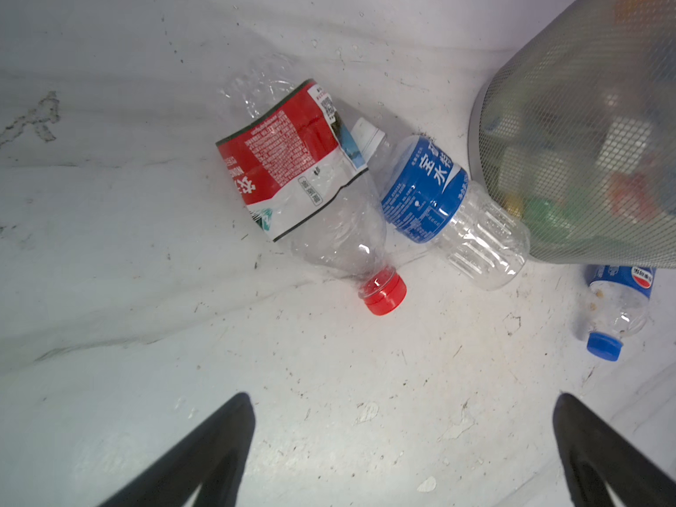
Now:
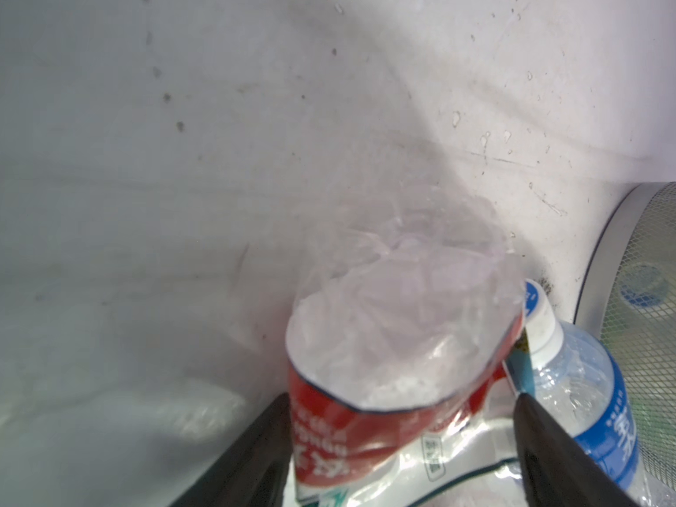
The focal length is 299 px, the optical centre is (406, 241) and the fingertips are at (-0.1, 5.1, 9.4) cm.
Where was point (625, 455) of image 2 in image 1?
[440, 182]
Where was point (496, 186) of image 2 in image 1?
[357, 76]
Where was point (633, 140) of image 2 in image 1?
[482, 39]
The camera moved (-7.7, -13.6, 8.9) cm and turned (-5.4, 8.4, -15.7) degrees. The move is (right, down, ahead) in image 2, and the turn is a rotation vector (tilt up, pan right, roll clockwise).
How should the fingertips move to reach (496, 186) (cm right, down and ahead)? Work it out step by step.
In image 1: (357, 76)
Lens distortion: small, but non-square pixels can throw off triangulation
Estimated depth ≈ 13.5 cm
Right of the camera ≈ 4.1 cm
Down from the camera ≈ -2.3 cm
From the fingertips = (right, down, depth) - fingertips = (4.1, -2.3, 13.5) - (-0.1, 5.1, 9.4) = (4.2, -7.4, 4.1) cm
Between the fingers? no
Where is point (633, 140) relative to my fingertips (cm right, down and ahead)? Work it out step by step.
In image 1: (482, 39)
Lens distortion: small
Without the rotation = (482, 39) rotated by (5.4, -8.4, 15.7) degrees = (497, 29)
Parallax in x = 497 - 633 = -136 px
Pixels from centre = 497 - 406 = 91 px
Depth = (focal length * move right - pixels from centre * move ahead) / parallax = (299 * (-7.7) - 91 * 8.9) / (-136) = (-2302.3 - 809.9) / (-136) = -3112.2 / (-136) = 22.9 cm
Right of the camera ≈ 17.5 cm
Down from the camera ≈ -7.3 cm
From the fingertips = (right, down, depth) - fingertips = (17.5, -7.3, 22.9) - (-0.1, 5.1, 9.4) = (17.6, -12.4, 13.5) cm
Between the fingers? no
